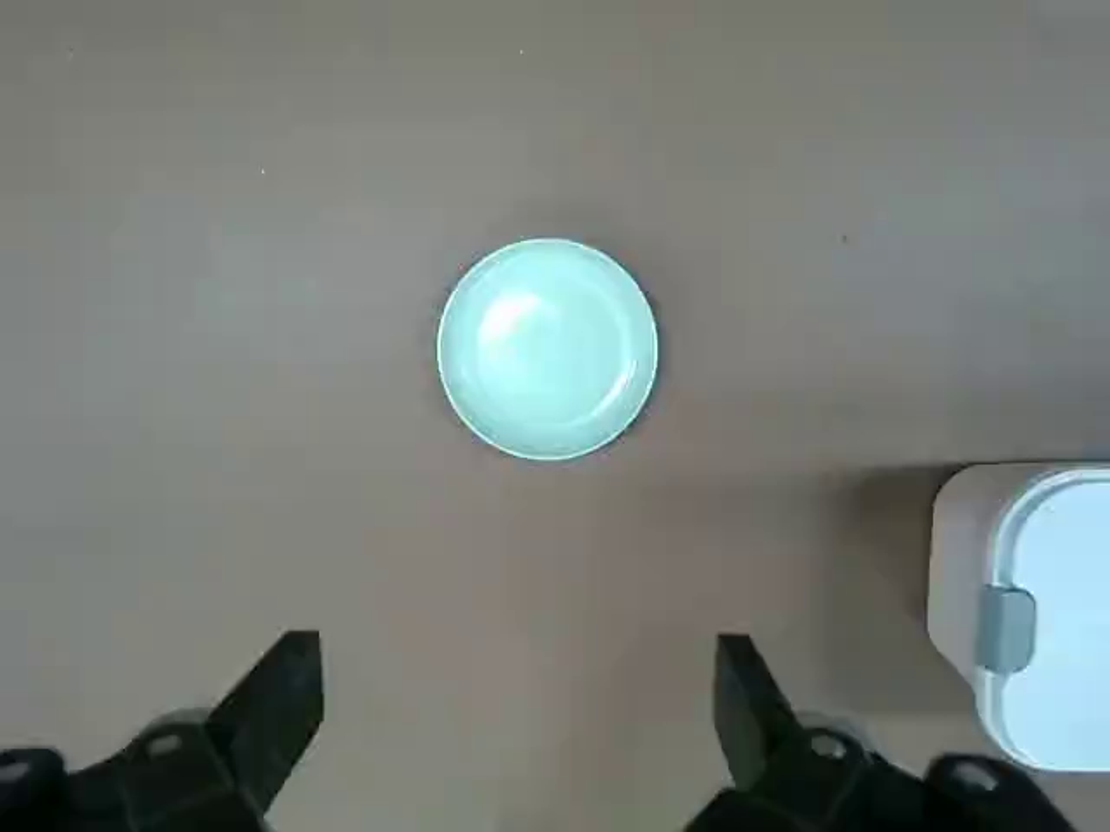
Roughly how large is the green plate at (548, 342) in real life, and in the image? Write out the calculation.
Actual size ~ 20.0 cm
Opposite edges: (547, 240), (547, 460)
Size in the image = 460 - 240 = 220 px
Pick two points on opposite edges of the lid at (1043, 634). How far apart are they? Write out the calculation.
Actual size ~ 22.7 cm
Opposite edges: (1043, 479), (1043, 768)
Size in the image = 768 - 479 = 289 px
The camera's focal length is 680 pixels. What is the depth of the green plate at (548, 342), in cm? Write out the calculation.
Distance = focal length * actual size / size in the image = 680 * 20.0 / 220 = 61.8 cm
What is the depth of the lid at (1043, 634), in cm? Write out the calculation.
Distance = focal length * actual size / size in the image = 680 * 22.7 / 289 = 53.4 cm
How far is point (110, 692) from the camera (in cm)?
69.4
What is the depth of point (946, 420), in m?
0.63
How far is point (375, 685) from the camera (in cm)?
68.5
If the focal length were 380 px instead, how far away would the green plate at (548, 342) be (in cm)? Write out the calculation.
Distance = focal length * actual size / size in the image = 380 * 20.0 / 220 = 34.5 cm
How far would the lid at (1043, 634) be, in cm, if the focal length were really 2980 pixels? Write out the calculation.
Distance = focal length * actual size / size in the image = 2980 * 22.7 / 289 = 234.1 cm
